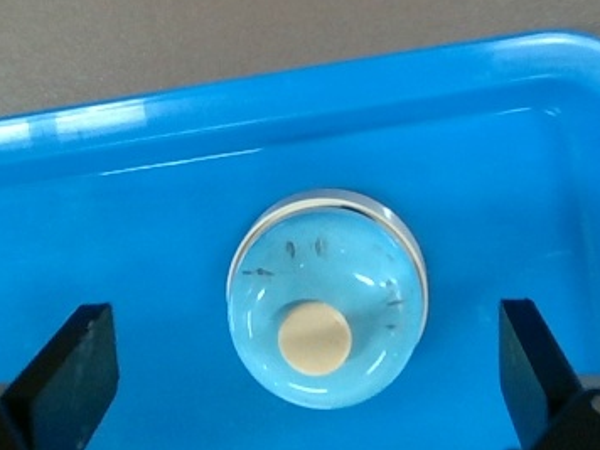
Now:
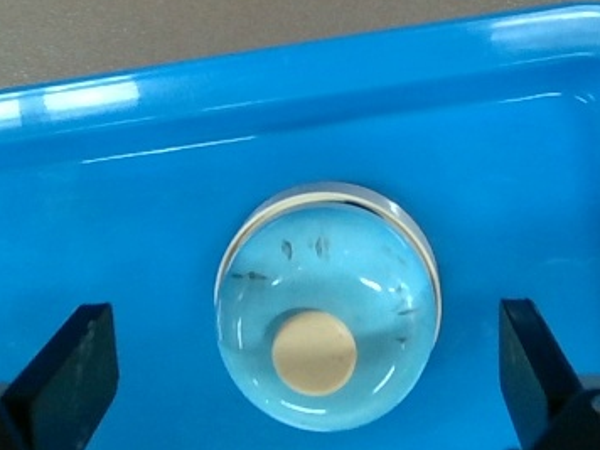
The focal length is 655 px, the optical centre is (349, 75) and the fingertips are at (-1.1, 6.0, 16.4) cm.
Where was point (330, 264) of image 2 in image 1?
[328, 261]
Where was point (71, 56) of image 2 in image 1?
[96, 78]
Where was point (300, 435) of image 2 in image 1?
[305, 413]
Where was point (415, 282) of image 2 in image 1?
[403, 276]
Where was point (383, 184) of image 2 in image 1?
[377, 190]
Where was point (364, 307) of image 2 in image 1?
[358, 299]
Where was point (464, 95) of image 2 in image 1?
[448, 110]
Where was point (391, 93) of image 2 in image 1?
[382, 110]
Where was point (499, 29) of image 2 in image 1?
[476, 54]
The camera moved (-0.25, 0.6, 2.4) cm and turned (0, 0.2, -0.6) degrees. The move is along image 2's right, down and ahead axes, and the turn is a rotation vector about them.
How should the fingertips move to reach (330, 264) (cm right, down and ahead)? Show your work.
Same point in image 1: (328, 261)
Lens distortion: small
Corrected for the turn = (328, 261) rotated by (0, -0.2, 0.6) degrees = (324, 261)
Parallax in x = 324 - 330 = -6 px, too small to triangulate
Estimated depth ~ 16.4 cm
Right of the camera = (x - centre x) * depth / focal length = (330 - 349) * 16.4 / 655 = -0.5 cm
Down from the camera = (y - centre y) * depth / focal length = (264 - 75) * 16.4 / 655 = 4.7 cm
From the fingertips = (right, down, depth) - fingertips = (-0.5, 4.7, 16.4) - (-1.1, 6.0, 16.4) = (0.6, -1.3, 0.0) cm
Would closing now pinch that exact spot? maybe
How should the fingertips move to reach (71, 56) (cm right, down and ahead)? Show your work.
Same point in image 1: (96, 78)
Lens distortion: small
Corrected for the turn = (96, 78) rotated by (0, -0.2, 0.6) degrees = (93, 75)
Parallax in x = 93 - 71 = 22 px
Pixels from centre = 93 - 349 = -256 px
Depth = (focal length * move right - pixels from centre * move ahead) / parallax = (655 * (-0.25) - (-256) * 2.4) / 22 = (-163.75 - (-614.4)) / 22 = 450.65 / 22 = 20.5 cm
Right of the camera = (x - centre x) * depth / focal length = (71 - 349) * 20.5 / 655 = -8.7 cm
Down from the camera = (y - centre y) * depth / focal length = (56 - 75) * 20.5 / 655 = -0.6 cm
From the fingertips = (right, down, depth) - fingertips = (-8.7, -0.6, 20.5) - (-1.1, 6.0, 16.4) = (-7.6, -6.6, 4.1) cm
Would closing now pinch that exact spot? no
